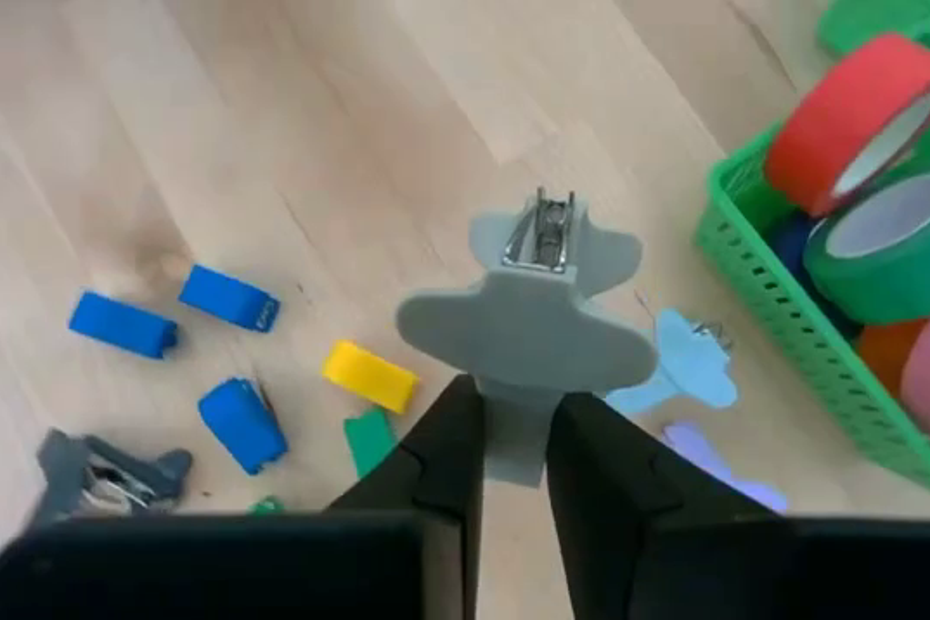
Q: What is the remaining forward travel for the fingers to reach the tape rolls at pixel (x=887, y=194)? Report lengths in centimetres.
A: Around 11.3 cm
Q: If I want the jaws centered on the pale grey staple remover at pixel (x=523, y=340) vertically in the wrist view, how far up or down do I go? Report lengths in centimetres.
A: Up 2.1 cm
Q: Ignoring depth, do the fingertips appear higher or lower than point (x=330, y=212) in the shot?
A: Lower
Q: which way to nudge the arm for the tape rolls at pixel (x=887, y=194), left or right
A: Right
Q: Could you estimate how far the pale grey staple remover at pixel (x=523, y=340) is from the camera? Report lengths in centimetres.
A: Around 8.5 cm
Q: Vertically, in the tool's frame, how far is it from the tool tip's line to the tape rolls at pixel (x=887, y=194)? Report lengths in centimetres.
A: Up 2.3 cm
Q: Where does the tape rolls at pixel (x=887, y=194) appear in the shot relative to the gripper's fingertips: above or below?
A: Above
